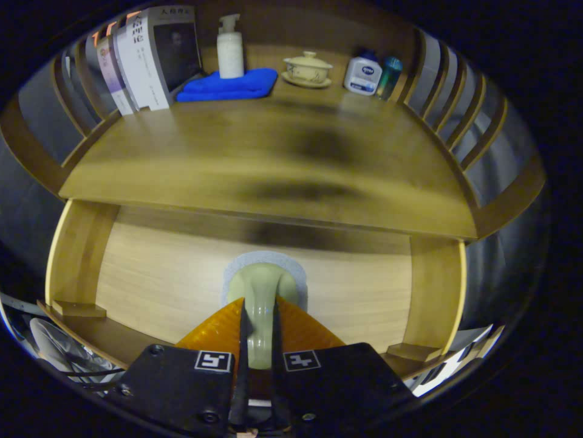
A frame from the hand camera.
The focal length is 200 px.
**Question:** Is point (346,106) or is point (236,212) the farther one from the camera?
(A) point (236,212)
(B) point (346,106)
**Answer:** B

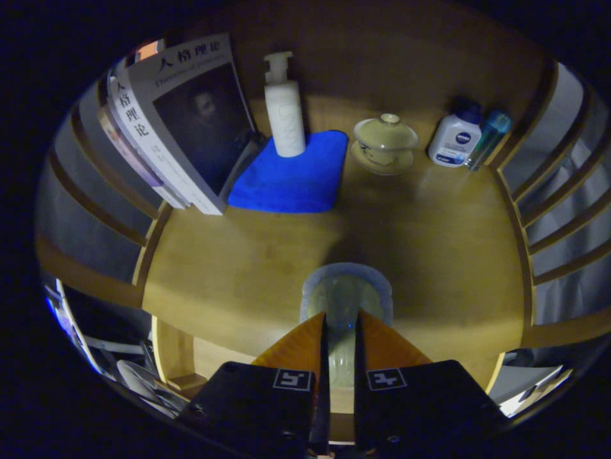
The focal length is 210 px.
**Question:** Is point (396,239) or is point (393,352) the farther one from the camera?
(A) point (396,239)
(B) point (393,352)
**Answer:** A

